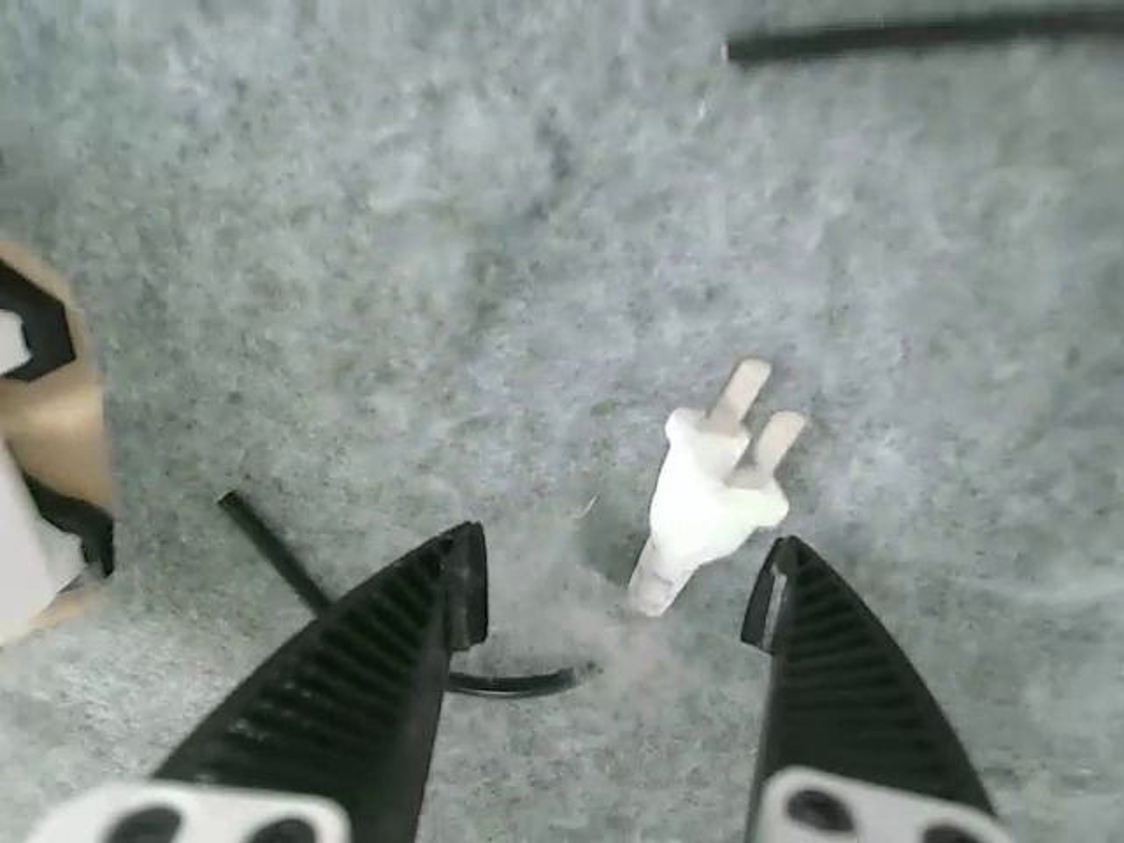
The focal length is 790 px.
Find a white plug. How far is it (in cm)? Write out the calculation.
Location: (712, 492)
Endpoints: (660, 478), (786, 506)
Size in the image = sqrt((786 - 660)^2 + (506 - 478)^2) = 129 px
Real size ≈ 2.3 cm
Depth = focal length * real size / size in the image = 790 * 2.3 / 129 = 14.1 cm
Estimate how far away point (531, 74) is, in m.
0.120
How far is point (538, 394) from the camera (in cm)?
14.6
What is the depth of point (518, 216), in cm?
13.1
